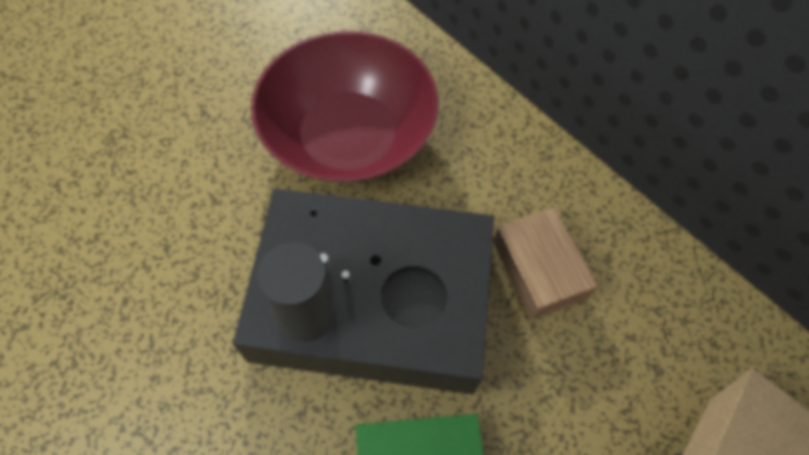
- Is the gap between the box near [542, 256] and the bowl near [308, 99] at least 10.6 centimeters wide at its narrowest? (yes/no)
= no
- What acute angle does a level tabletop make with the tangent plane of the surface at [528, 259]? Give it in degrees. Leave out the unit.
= 1
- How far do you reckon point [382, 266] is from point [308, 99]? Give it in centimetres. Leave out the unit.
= 17.3
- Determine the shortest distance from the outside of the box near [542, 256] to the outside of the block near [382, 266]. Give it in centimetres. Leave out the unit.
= 0.5
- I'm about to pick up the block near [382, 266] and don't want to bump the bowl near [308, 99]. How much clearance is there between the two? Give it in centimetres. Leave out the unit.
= 1.3
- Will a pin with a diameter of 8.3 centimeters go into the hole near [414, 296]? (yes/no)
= no
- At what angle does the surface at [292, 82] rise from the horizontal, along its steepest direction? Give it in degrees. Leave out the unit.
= 51
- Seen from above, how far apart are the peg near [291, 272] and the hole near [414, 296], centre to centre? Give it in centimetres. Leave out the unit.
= 6.5
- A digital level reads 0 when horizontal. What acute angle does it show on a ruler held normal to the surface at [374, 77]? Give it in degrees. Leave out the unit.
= 46
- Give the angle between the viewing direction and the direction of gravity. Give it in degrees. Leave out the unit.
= 27
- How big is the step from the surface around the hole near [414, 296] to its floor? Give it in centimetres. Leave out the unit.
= 0.9
